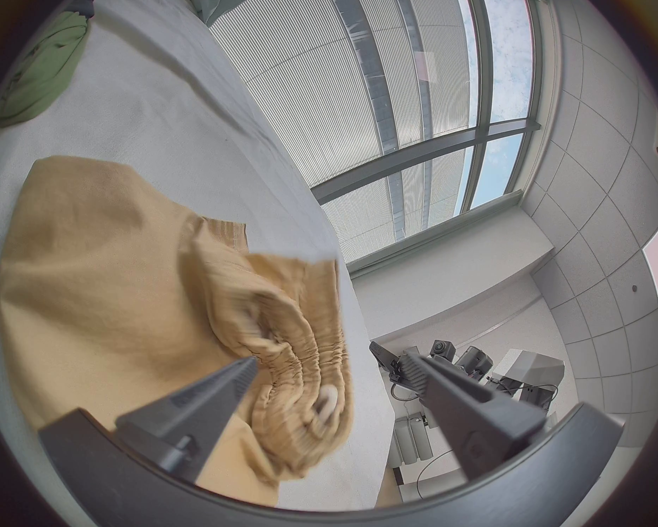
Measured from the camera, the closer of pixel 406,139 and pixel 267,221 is pixel 267,221.
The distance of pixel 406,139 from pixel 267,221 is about 1.394 m.
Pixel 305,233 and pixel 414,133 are 1.275 m apart.
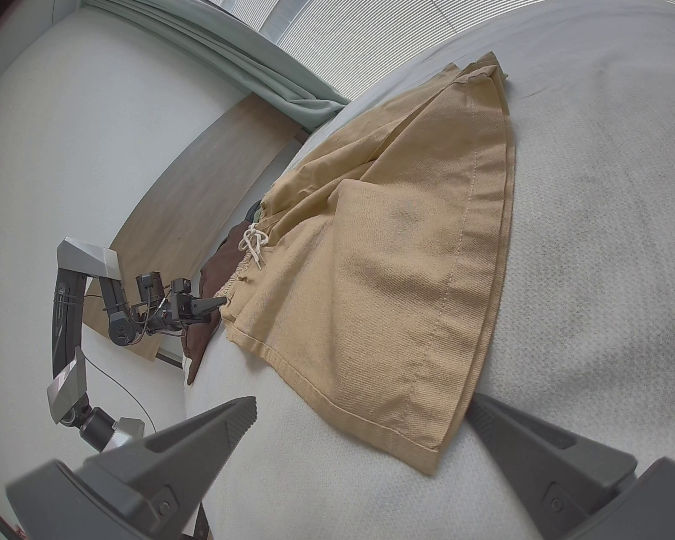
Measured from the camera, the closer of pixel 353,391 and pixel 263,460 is pixel 353,391.
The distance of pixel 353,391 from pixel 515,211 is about 0.114 m.
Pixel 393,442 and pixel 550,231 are 0.104 m apart.
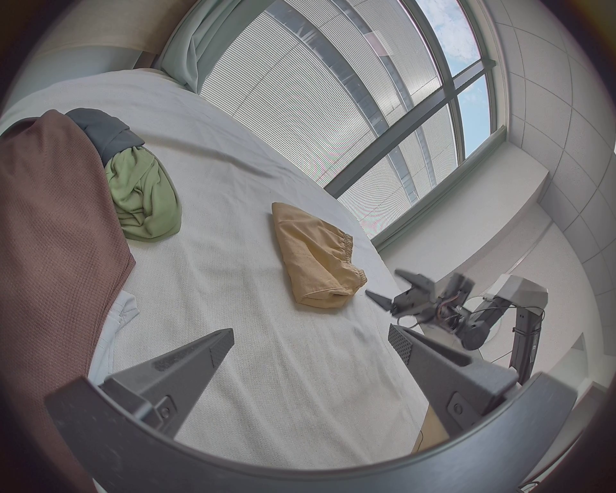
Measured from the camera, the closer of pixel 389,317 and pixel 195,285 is pixel 195,285.
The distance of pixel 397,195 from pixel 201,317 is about 1.983 m.
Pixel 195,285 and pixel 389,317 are 0.600 m apart.
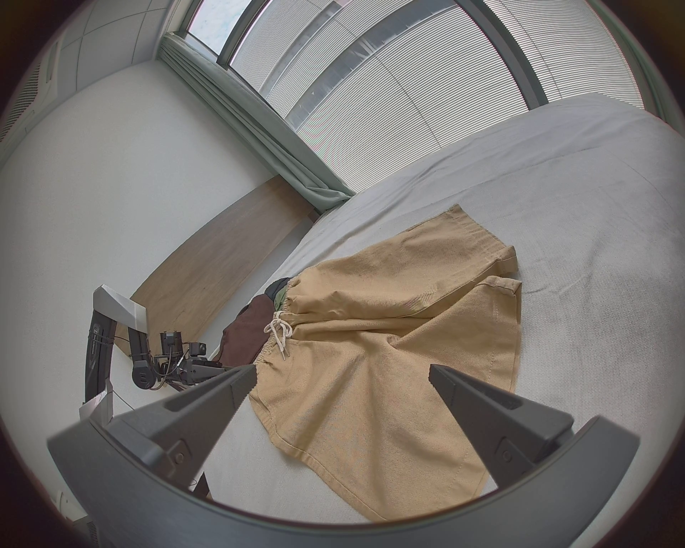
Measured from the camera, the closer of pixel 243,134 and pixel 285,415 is pixel 285,415.
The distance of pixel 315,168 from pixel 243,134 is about 0.595 m.
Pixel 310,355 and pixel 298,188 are 1.200 m apart.
